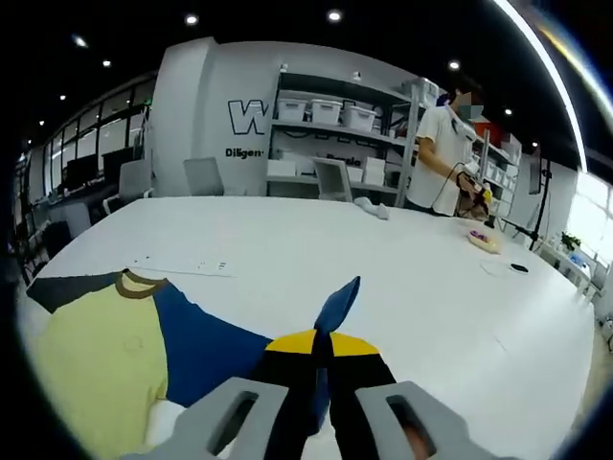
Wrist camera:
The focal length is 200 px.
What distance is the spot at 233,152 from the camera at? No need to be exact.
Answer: 7 feet
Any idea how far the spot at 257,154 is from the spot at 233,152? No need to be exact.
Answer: 1 foot
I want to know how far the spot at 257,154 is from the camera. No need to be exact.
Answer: 7 feet
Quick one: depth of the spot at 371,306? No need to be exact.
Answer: 1 foot
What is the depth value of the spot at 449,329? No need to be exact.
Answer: 1 foot
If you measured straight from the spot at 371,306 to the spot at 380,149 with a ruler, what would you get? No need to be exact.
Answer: 9 feet
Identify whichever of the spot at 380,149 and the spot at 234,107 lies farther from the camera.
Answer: the spot at 380,149
